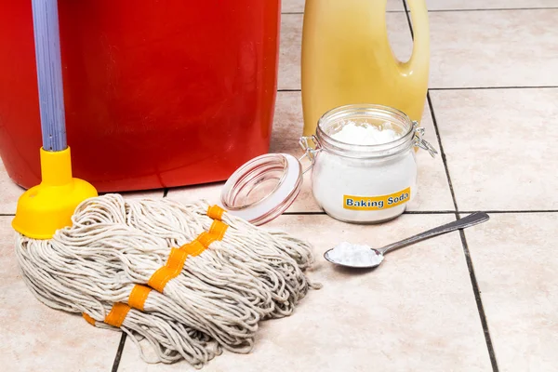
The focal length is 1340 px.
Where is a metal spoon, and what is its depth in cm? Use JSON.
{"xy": [417, 238], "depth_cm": 124.1}
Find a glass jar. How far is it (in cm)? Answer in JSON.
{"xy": [334, 172], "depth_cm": 125.4}
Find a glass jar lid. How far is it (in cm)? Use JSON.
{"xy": [263, 188], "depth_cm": 133.6}
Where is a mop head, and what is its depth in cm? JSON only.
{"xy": [169, 275], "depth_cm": 112.7}
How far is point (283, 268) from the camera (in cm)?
116.3
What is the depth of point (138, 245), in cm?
114.8
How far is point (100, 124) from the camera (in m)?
1.27
